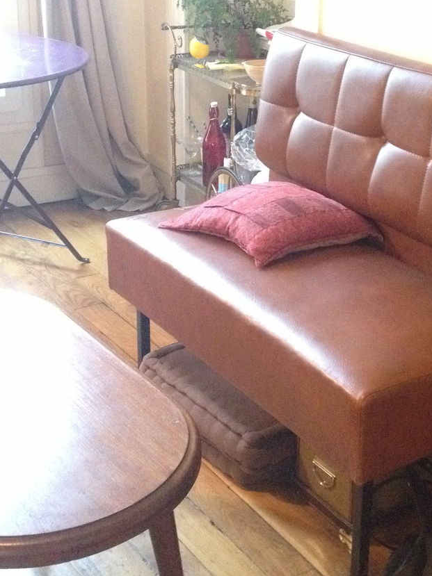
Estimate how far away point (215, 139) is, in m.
4.01
